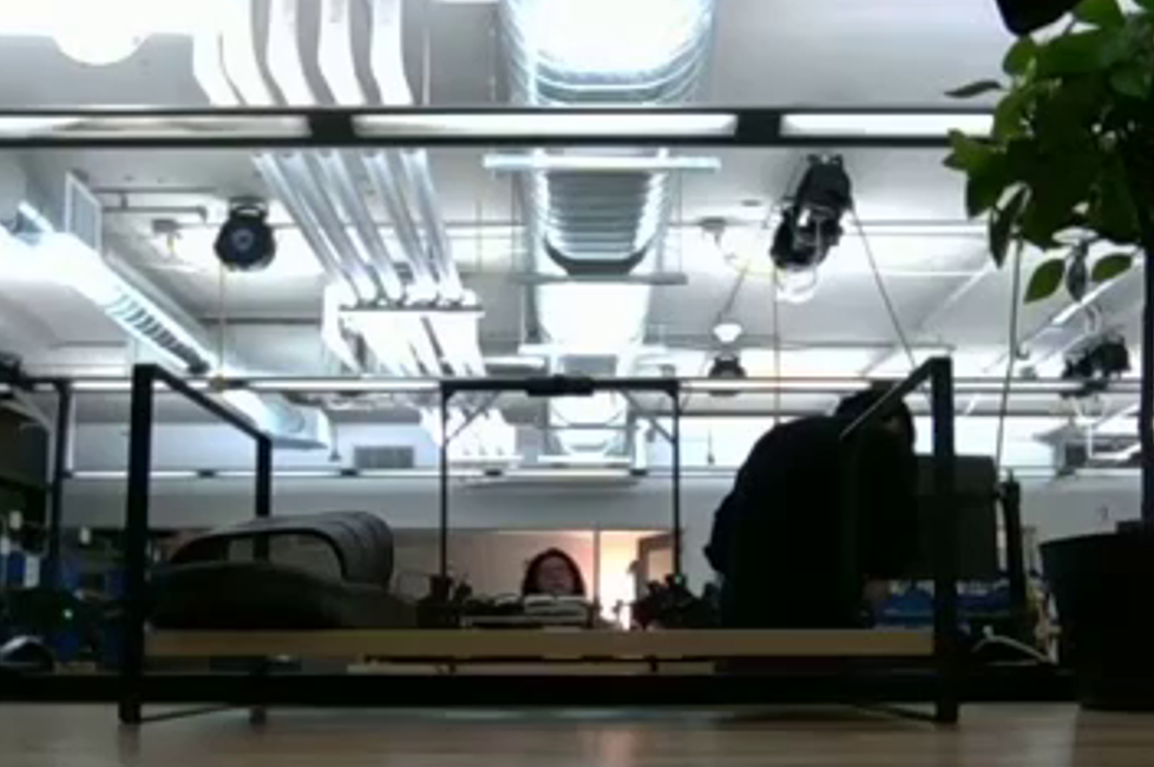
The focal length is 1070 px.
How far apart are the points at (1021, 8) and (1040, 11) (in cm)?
2.5
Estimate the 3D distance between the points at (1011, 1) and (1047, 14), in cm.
2.2
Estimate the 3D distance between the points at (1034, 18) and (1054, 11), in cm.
0.8
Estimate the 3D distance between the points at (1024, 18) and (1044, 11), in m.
0.014
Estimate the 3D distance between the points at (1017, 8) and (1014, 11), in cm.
0.2
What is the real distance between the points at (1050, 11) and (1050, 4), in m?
0.007
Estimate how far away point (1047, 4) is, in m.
0.386
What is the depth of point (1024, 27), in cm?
40.3
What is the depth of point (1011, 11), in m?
0.411
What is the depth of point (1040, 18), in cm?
39.6
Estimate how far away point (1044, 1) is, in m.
0.386
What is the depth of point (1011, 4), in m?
0.411
